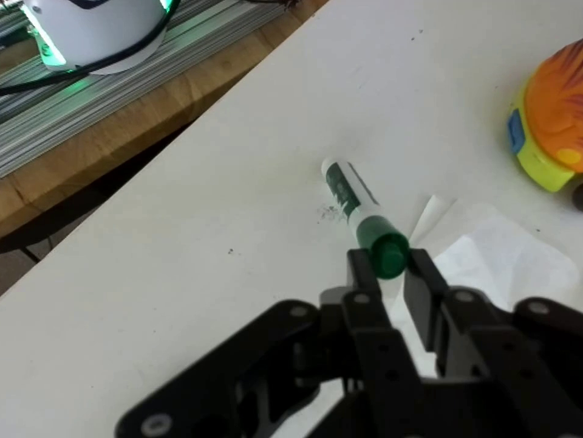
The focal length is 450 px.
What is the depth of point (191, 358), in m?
0.236
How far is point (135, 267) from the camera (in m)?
0.256
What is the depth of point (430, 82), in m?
0.295
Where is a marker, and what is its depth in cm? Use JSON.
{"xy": [381, 239], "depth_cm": 16.9}
